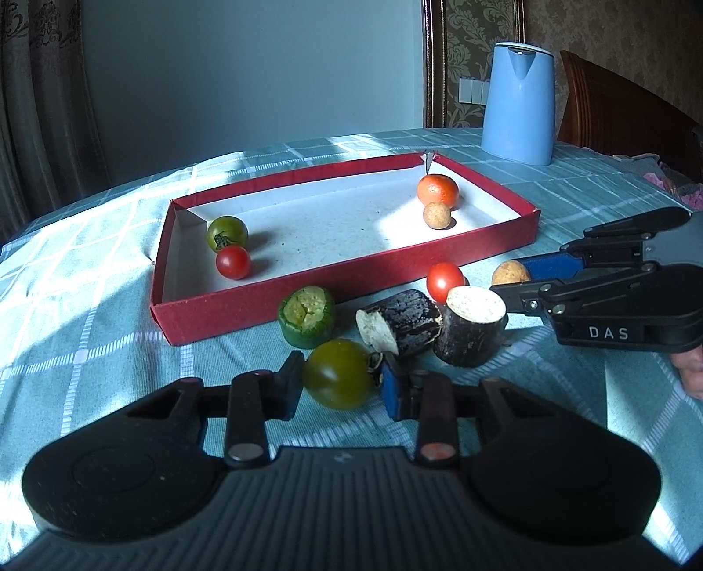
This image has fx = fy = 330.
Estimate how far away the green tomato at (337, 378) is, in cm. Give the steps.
Real span ≈ 3.2 cm
Edges: (331, 339), (342, 410)
Apparent span = sqrt((342 - 331)^2 + (410 - 339)^2) = 72 px
Depth = focal length * real span / apparent span = 330 * 3.2 / 72 = 14.7 cm
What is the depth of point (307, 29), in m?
0.854
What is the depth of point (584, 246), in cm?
17.7
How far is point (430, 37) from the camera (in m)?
0.818
